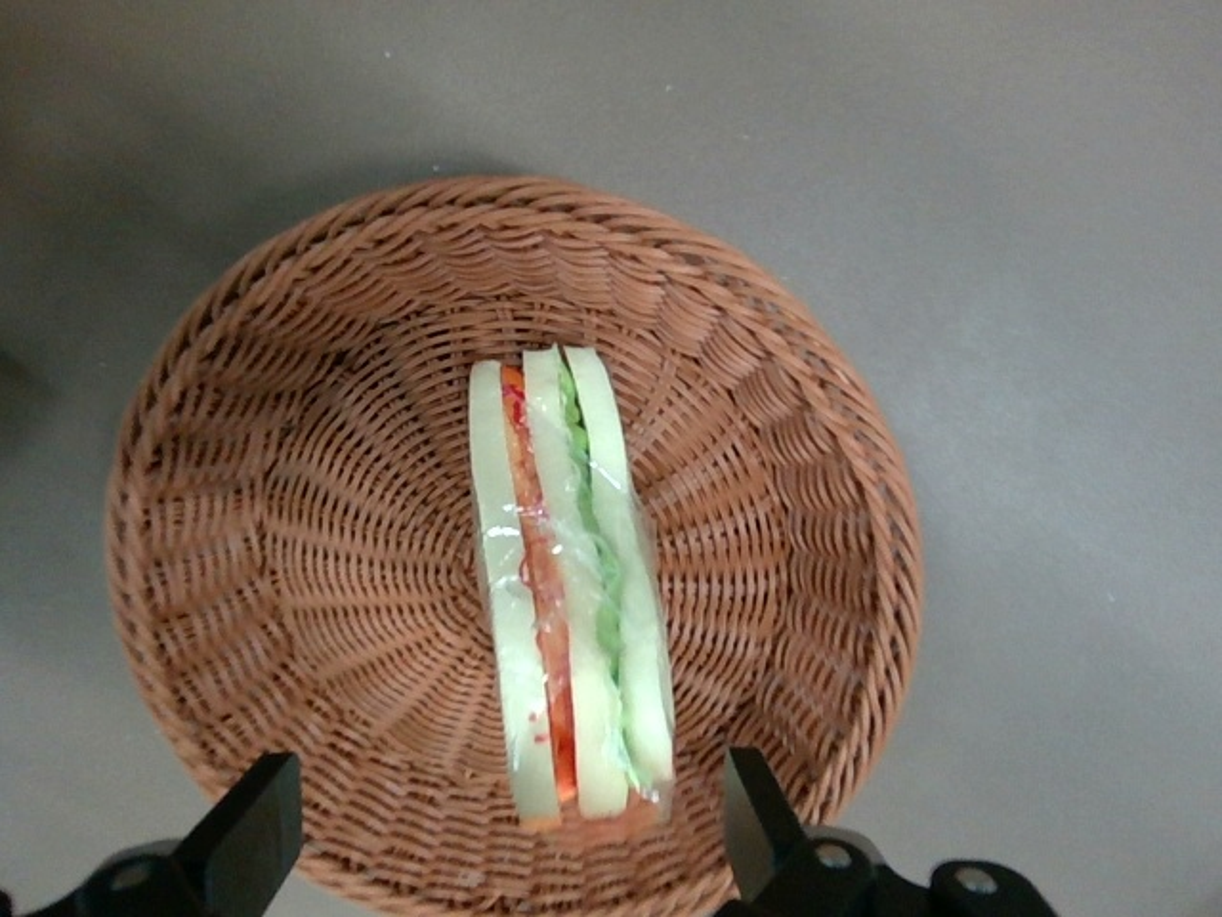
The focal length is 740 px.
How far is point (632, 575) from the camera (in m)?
0.22
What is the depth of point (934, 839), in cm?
33.8
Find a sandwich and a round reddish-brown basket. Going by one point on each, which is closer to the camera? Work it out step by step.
Sandwich: pixel (568, 591), depth ≈ 21.4 cm
Round reddish-brown basket: pixel (268, 556), depth ≈ 30.7 cm
Comparison: 21.4 < 30.7
Answer: sandwich
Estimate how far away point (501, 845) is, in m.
0.31
